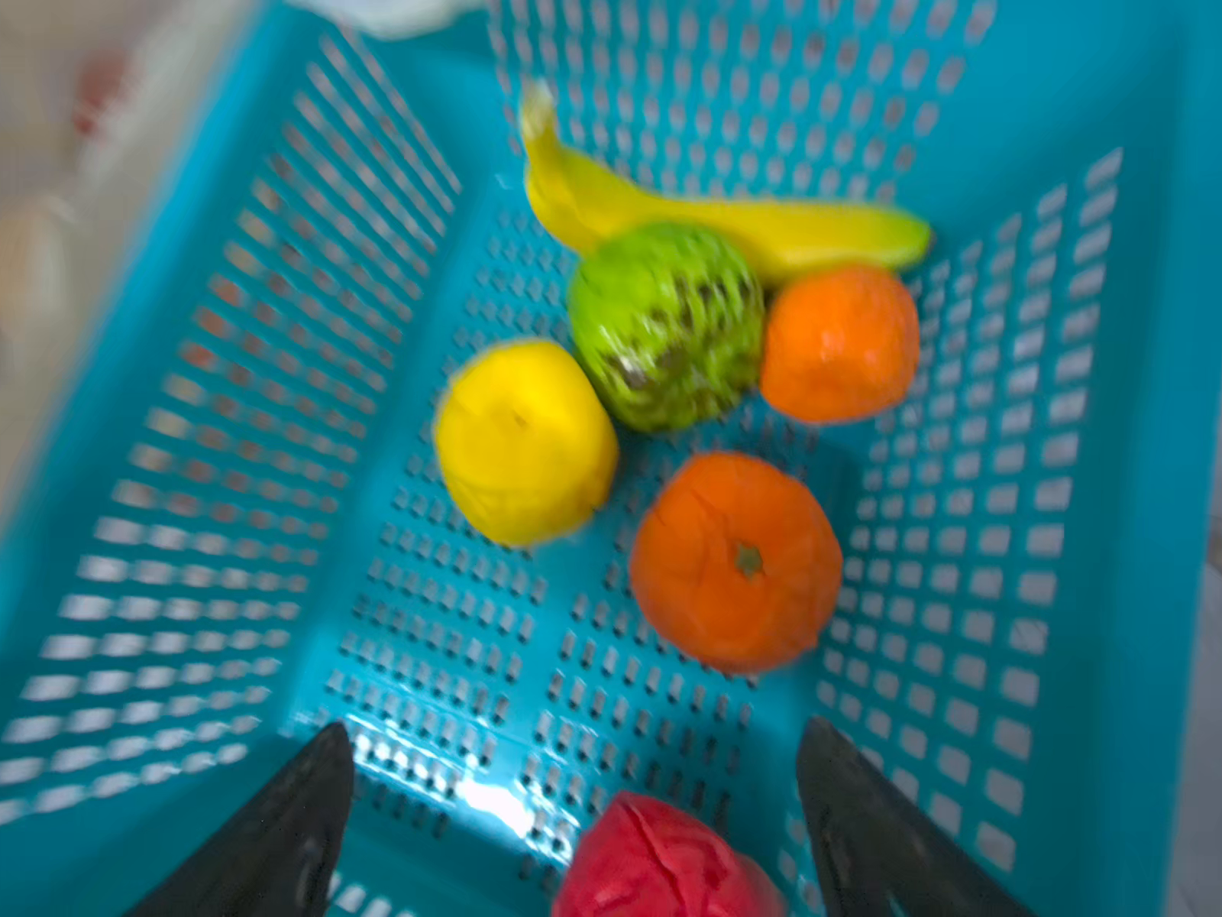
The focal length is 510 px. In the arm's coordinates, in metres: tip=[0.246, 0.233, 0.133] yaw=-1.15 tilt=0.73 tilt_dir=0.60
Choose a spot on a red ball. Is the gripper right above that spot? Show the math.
Red ball: at (654, 862)
Where the gripper would land: (615, 663)
Offset right in the picture ≈ 0.014 m
Offset up in the picture ≈ -0.044 m
Picture right, in the arm's axes = (cos(yaw), sin(yaw)) = (cos(-1.15), sin(-1.15)) = (0.408, -0.913)
Picture up, in the arm's axes = (-sin(yaw), cos(yaw)) = (0.913, 0.408)
Move = offset right * picture right + offset up * picture up = 0.014 * (0.408, -0.913) + (-0.044) * (0.913, 0.408) = (-0.034, -0.031) m
Target = tip + move = (0.246, 0.233) + (-0.034, -0.031) = (0.212, 0.202) m
Length of the move = sqrt((-0.034)^2 + (-0.031)^2) = 0.046 m
Lined up (within 0.02 m)? 0.046 >= 0.02, so no
